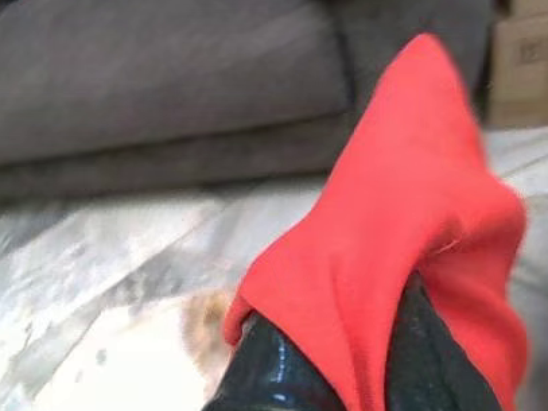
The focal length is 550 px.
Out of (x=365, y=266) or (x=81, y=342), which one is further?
(x=81, y=342)

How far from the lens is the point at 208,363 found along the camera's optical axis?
890 millimetres

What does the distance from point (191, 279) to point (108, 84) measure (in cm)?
37.8

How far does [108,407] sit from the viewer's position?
873mm

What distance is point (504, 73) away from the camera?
1002 mm

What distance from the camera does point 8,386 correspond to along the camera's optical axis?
0.950m

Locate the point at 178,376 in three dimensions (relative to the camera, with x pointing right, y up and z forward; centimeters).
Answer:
(-15.8, -28.2, 88.4)

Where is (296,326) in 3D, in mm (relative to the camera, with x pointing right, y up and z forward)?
(3, -14, 64)

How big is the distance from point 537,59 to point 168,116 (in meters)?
0.658

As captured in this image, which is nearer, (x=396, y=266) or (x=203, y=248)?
(x=396, y=266)

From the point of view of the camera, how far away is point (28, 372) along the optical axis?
0.961 meters

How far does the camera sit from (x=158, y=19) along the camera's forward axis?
34.48 inches

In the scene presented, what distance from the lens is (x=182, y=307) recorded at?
0.980 meters

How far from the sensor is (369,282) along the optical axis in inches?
2.72

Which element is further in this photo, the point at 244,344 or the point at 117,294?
the point at 117,294

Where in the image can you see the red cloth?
[404,205]

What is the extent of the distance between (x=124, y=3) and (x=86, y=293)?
543mm

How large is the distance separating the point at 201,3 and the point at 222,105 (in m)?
0.161
